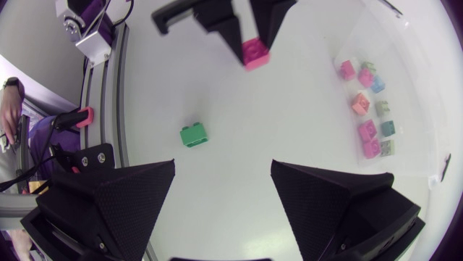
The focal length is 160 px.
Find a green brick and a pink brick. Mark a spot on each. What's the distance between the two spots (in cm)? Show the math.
Green brick: pixel (193, 135), depth: about 20.5 cm
Pink brick: pixel (256, 54), depth: about 18.3 cm
Difference across the image: about 12.4 cm
Depth difference = 20.5 - 18.3 = 2.2 cm
Total distance = sqrt(difference across the image^2 + depth difference^2) = sqrt(12.4^2 + 2.2^2) = 12.6 cm
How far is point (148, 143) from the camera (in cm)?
23.4
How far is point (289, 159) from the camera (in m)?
0.23
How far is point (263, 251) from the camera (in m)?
0.19
